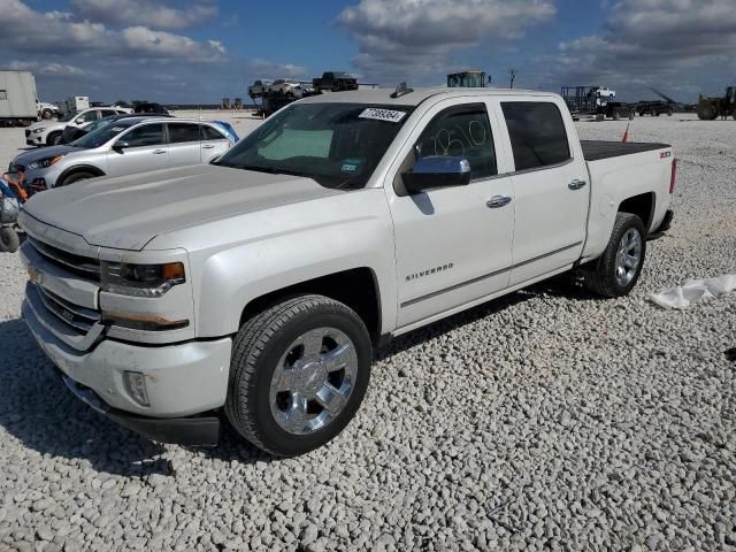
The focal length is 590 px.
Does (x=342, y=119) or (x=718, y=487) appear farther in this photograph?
(x=342, y=119)

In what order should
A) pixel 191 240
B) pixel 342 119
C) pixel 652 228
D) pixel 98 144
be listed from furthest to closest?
pixel 98 144 > pixel 652 228 > pixel 342 119 > pixel 191 240

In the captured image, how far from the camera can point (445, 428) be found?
3.49 meters

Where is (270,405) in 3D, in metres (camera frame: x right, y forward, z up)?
(-0.48, 2.92, -0.64)

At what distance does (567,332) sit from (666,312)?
1.14 meters

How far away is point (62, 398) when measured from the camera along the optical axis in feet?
12.4

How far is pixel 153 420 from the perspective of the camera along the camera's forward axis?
2691 mm

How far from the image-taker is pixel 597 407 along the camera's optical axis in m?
3.70

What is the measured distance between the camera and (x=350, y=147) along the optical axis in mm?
3695

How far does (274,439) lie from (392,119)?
2044 mm

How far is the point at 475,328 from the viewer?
4895 millimetres

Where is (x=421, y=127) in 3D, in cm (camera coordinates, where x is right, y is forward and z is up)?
(33, 361, 92)

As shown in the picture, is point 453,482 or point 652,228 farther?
point 652,228

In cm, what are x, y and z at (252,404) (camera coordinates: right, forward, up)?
(-56, 282, -62)

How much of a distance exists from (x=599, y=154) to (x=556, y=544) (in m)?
3.79

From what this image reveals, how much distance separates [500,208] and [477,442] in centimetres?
155

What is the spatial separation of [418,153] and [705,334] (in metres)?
3.00

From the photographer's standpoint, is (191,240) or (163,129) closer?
(191,240)

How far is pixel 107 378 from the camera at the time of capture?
8.70ft

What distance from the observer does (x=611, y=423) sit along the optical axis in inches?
139

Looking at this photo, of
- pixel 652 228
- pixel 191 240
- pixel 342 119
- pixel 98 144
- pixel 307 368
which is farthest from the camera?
pixel 98 144

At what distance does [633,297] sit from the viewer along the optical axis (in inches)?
224

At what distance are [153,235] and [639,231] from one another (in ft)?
15.5
